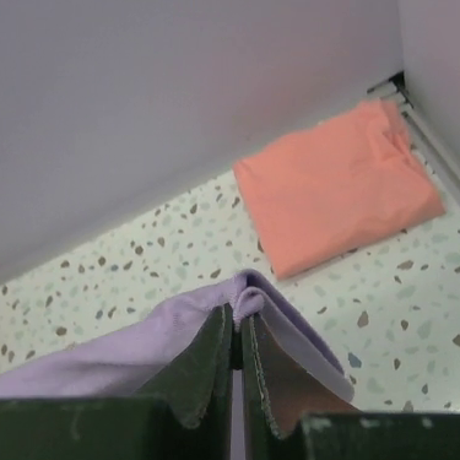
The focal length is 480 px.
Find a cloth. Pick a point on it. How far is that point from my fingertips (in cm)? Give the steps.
Where the fingertips would meet: at (237, 318), depth ~ 14.9 cm
Cloth: at (334, 188), depth ~ 67.2 cm
Forward = object depth - fingertip depth = 67.2 - 14.9 = 52.3 cm
Right of the fingertips ~ 13.0 cm
Down from the fingertips ~ -11.8 cm
Straight-line distance = sqrt(forward**2 + right**2 + down**2) = sqrt(52.3**2 + 13.0**2 + (-11.8)**2) = 55.2 cm
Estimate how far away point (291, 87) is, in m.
0.739
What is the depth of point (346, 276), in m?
0.633
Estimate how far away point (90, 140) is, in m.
0.706
